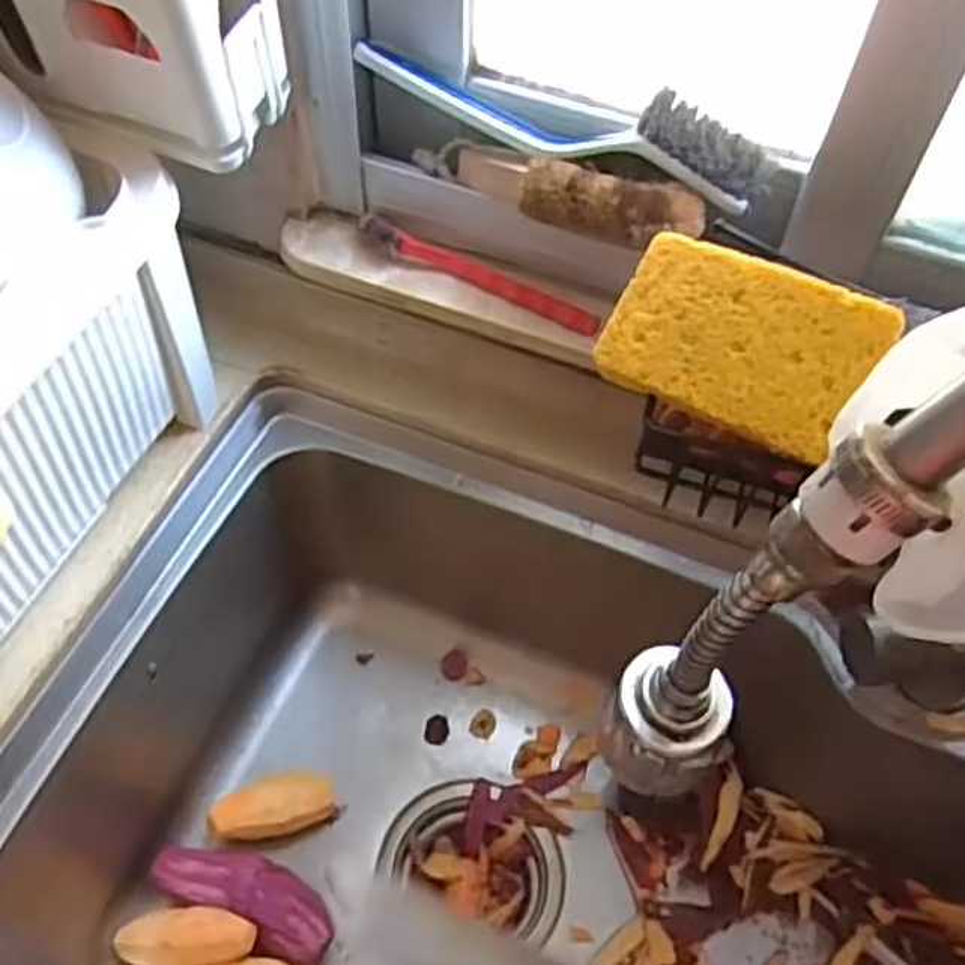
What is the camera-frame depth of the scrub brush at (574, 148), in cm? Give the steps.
Edge pixels: (354, 48), (747, 208)
Physical size across the line of sight ~ 24.8 cm
Apparent size = sqrt((747 - 354)**2 + (208 - 48)**2) = 424 px
Focal length ~ 920 px
Depth = focal length * physical size / apparent size = 920 * 24.8 / 424 = 53.8 cm
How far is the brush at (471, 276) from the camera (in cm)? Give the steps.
Edge pixels: (361, 225), (599, 329)
Physical size across the line of sight ~ 16.3 cm
Apparent size = sqrt((599 - 361)**2 + (329 - 225)**2) = 260 px
Depth = focal length * physical size / apparent size = 920 * 16.3 / 260 = 57.7 cm
